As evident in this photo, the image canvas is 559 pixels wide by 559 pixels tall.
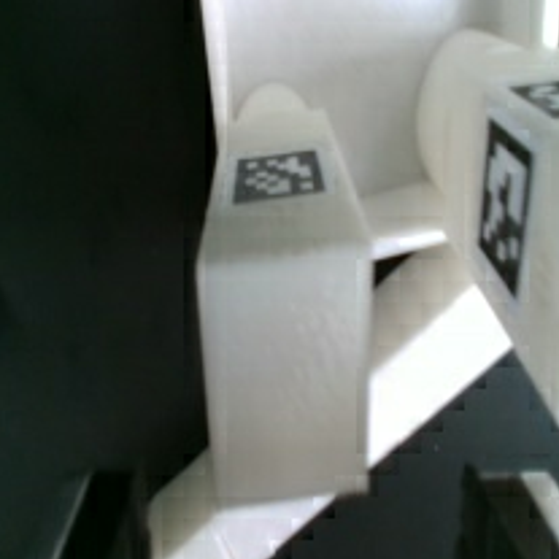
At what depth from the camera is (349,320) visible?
0.243 ft

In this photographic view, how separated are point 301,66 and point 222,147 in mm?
47

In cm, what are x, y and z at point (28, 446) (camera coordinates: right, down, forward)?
(-10.8, 4.1, 18.4)

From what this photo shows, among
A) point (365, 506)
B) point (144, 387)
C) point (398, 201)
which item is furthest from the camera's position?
point (365, 506)

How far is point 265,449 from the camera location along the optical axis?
7.9 centimetres

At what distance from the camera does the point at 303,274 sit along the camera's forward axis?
72 mm

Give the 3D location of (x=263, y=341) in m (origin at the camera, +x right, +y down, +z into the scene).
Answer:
(-0.003, 0.006, 0.074)

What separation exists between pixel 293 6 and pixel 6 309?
129 mm

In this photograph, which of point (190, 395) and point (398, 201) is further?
point (190, 395)

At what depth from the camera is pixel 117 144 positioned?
15.6 cm

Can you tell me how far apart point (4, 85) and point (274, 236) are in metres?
0.124

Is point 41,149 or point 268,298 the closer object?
point 268,298

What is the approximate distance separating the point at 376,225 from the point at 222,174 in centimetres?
6.5

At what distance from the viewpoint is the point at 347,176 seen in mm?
93

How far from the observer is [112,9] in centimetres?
14.5

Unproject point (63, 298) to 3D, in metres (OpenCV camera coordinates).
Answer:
(-0.086, 0.004, 0.169)

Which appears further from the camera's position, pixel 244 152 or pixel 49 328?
pixel 49 328

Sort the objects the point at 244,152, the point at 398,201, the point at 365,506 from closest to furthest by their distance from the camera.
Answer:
the point at 244,152 → the point at 398,201 → the point at 365,506

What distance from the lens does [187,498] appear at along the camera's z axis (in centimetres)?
17.9

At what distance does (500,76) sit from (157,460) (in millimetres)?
154

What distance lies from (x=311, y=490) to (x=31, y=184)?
131mm

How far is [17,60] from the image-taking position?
0.483 feet

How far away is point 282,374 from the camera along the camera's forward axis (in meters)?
0.076
